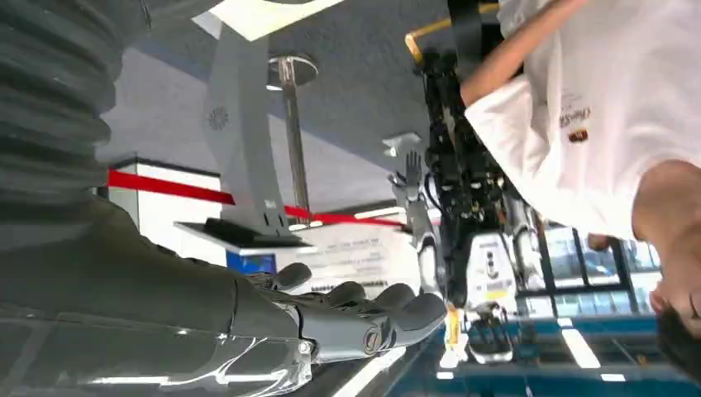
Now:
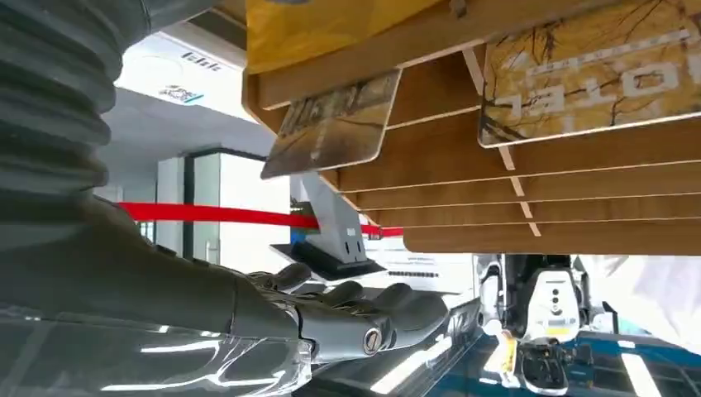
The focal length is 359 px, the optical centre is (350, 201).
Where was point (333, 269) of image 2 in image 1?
[249, 240]
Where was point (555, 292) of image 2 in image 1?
[490, 255]
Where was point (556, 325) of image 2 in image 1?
[495, 288]
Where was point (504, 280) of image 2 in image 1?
[440, 251]
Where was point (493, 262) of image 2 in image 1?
[426, 233]
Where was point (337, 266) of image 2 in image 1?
[254, 238]
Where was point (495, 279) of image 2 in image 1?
[431, 250]
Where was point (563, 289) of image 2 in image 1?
[496, 252]
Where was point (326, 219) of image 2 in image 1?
[241, 189]
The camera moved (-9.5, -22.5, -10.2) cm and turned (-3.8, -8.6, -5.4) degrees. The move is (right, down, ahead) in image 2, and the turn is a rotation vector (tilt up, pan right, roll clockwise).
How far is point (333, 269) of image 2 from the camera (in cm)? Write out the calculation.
In image 1: (249, 240)
Lens distortion: small
With the camera's turn undone = (249, 240) rotated by (3.8, 8.6, 5.4) degrees = (303, 208)
Shift in y = 208 − 269 = -61 px
Pixels from centre = 208 − 201 = 7 px
Depth = (focal length × move down − pixels from centre × move ahead) ÷ shift = (359 × (-22.5) − 7 × (-10.2)) ÷ (-61) = (-8077.5 − (-71.4)) ÷ (-61) = -8006.1 ÷ (-61) = 131.2 cm
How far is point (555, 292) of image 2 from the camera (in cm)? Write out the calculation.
In image 1: (490, 255)
Lens distortion: small
With the camera's turn undone = (490, 255) rotated by (3.8, 8.6, 5.4) degrees = (550, 250)
Shift in y = 250 − 292 = -42 px
Pixels from centre = 250 − 201 = 49 px
Depth = (focal length × move down − pixels from centre × move ahead) ÷ shift = (359 × (-22.5) − 49 × (-10.2)) ÷ (-42) = (-8077.5 − (-499.8)) ÷ (-42) = -7577.7 ÷ (-42) = 180.4 cm
